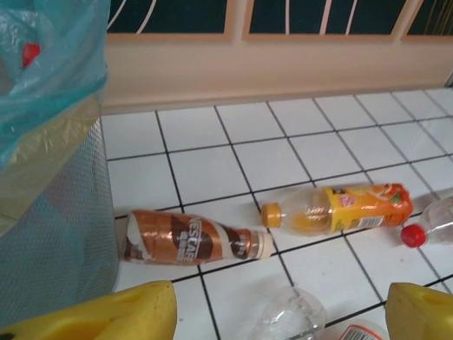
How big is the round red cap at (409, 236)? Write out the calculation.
Real span ~ 3.0 cm
Opposite edges: (401, 236), (425, 236)
Span in pixels = 425 - 401 = 24 px
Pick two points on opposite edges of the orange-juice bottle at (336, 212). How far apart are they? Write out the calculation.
Real span ~ 5.5 cm
Opposite edges: (334, 187), (339, 230)
Span in pixels = sqrt((339 - 334)**2 + (230 - 187)**2) = 43 px
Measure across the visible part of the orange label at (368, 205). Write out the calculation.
Real span ~ 5.5 cm
Opposite edges: (367, 185), (371, 227)
Span in pixels = sqrt((371 - 367)**2 + (227 - 185)**2) = 42 px
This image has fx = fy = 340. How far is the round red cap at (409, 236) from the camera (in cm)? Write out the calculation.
Distance = focal length * real span / span in pixels = 340 * 3.0 / 24 = 42.5 cm
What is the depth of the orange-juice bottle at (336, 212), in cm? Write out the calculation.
Distance = focal length * real span / span in pixels = 340 * 5.5 / 43 = 43.5 cm
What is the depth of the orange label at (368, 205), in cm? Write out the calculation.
Distance = focal length * real span / span in pixels = 340 * 5.5 / 42 = 44.5 cm
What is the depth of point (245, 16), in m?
0.549
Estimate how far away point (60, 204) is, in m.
0.200
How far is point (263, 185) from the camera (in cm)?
50.5
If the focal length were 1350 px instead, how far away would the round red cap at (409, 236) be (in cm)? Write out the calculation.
Distance = focal length * real span / span in pixels = 1350 * 3.0 / 24 = 168.8 cm
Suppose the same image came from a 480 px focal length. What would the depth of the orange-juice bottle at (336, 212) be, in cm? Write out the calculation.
Distance = focal length * real span / span in pixels = 480 * 5.5 / 43 = 61.4 cm
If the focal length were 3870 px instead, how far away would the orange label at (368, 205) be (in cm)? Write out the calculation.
Distance = focal length * real span / span in pixels = 3870 * 5.5 / 42 = 506.8 cm
